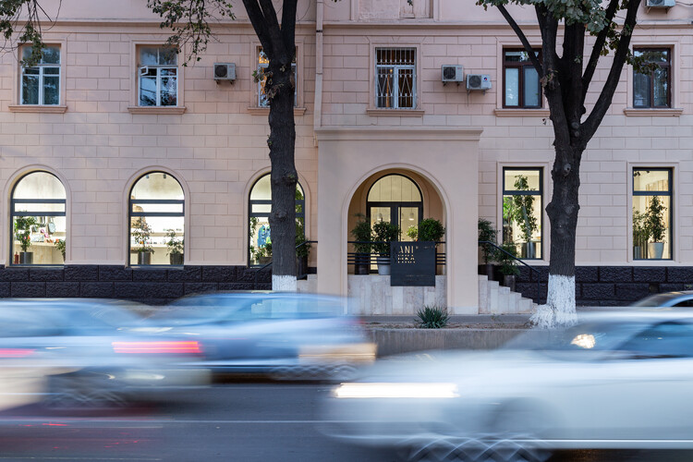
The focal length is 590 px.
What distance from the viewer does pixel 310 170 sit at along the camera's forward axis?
57.0 ft

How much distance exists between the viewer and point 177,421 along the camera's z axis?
7.10 m

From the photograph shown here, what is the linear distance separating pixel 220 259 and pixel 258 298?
8.90 meters

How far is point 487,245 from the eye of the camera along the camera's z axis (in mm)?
16719

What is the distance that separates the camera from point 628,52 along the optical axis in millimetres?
12875

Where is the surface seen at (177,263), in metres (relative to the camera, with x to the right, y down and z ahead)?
(-5.04, 0.98, 17.52)

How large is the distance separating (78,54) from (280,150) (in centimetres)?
810

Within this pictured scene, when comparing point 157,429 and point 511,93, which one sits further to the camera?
point 511,93

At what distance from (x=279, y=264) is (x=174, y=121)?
21.6 ft

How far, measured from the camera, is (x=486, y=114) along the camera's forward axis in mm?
17359

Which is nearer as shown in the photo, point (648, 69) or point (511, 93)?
point (648, 69)

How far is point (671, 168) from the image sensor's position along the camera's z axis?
17375 mm

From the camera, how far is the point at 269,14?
43.1 feet

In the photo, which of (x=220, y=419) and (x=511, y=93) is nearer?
(x=220, y=419)

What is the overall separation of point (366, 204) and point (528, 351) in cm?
1280

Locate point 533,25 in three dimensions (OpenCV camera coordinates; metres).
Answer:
(5.47, -6.01, 17.16)

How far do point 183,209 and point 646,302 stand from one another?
12.7 m

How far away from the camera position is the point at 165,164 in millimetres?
17297

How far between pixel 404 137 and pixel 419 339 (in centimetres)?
605

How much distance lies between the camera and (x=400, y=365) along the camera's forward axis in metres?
5.77

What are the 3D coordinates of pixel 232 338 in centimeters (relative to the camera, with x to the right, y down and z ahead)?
(-160, 151, 822)

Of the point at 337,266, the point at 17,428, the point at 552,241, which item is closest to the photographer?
the point at 17,428

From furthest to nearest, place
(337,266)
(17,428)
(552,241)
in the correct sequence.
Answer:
(337,266) > (552,241) > (17,428)
